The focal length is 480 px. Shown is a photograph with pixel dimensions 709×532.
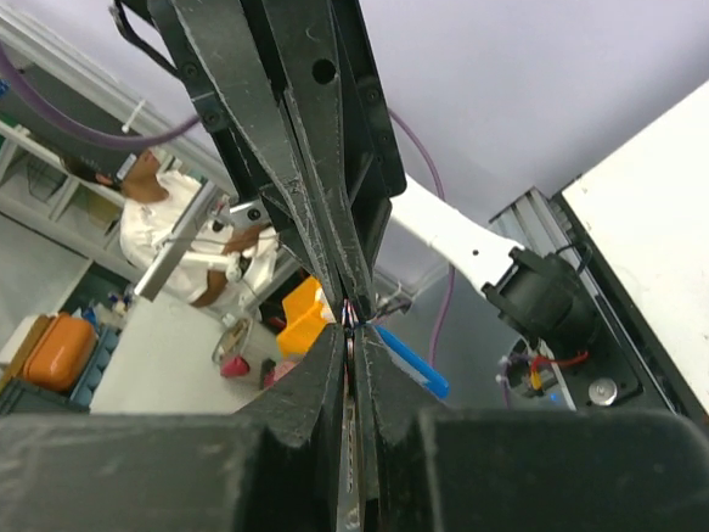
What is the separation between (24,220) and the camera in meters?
2.60

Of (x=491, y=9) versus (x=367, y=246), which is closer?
(x=367, y=246)

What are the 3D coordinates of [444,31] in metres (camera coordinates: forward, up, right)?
(0.622, 0.305, 0.117)

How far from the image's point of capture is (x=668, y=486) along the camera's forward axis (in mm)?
30

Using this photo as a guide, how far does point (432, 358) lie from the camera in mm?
743

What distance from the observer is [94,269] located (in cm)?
287.7

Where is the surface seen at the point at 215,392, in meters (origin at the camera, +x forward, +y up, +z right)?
(2.620, -0.695, -0.760)

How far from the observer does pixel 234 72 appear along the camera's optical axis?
16.1 cm

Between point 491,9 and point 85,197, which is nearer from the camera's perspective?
point 491,9

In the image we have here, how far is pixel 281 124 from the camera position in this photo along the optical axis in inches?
6.26

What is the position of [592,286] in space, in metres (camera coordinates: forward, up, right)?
(0.583, -0.026, 0.293)

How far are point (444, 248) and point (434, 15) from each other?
12.24 inches

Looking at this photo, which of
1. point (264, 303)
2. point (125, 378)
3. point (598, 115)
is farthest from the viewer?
point (125, 378)

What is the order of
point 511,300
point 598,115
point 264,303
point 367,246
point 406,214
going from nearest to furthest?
1. point 367,246
2. point 511,300
3. point 406,214
4. point 598,115
5. point 264,303

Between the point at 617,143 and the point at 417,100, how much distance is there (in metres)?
0.32

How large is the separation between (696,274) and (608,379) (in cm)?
14.3

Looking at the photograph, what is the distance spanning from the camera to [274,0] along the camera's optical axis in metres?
0.16

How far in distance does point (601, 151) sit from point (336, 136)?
27.77 inches

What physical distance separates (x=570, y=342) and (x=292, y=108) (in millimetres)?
464

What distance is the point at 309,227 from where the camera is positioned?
149 millimetres

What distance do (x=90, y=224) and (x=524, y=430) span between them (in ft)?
10.14

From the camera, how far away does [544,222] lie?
0.71 meters
